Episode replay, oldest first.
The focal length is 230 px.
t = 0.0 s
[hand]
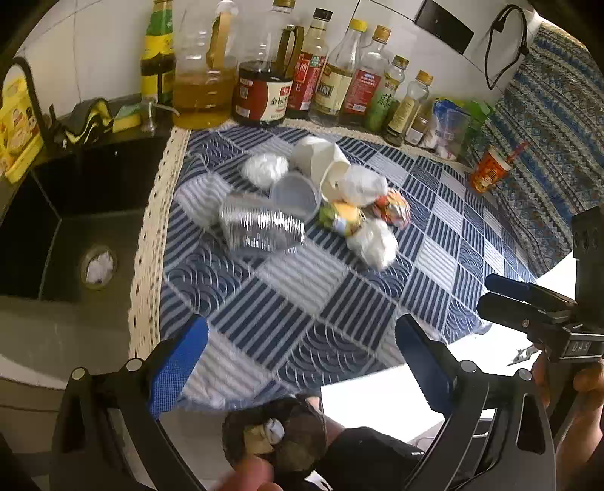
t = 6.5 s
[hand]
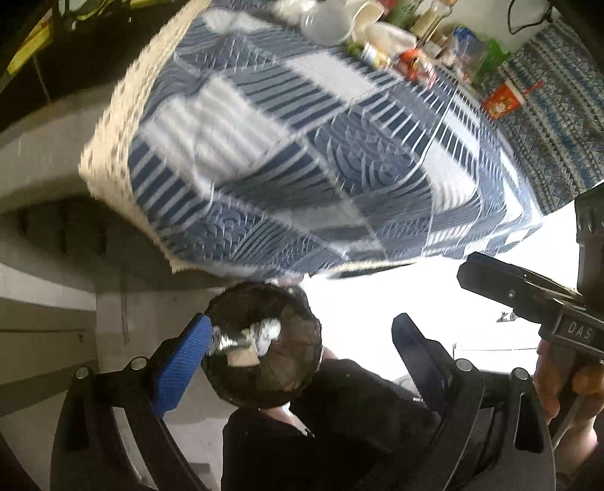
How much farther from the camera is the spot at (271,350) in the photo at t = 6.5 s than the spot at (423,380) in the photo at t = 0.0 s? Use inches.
16.5
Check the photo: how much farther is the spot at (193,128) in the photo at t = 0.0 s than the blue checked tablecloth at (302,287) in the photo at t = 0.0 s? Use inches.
3.6
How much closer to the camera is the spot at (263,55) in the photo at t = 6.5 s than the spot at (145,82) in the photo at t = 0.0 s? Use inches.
4.4
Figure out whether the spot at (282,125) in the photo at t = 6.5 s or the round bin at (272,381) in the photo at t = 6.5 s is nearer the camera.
spot at (282,125) in the photo at t = 6.5 s
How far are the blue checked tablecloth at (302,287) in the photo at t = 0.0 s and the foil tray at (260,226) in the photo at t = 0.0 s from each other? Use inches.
3.0
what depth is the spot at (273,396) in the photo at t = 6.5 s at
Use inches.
15.7
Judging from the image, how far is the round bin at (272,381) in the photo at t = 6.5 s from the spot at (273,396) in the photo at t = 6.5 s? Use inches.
1.7
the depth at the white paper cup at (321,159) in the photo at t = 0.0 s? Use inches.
10.3
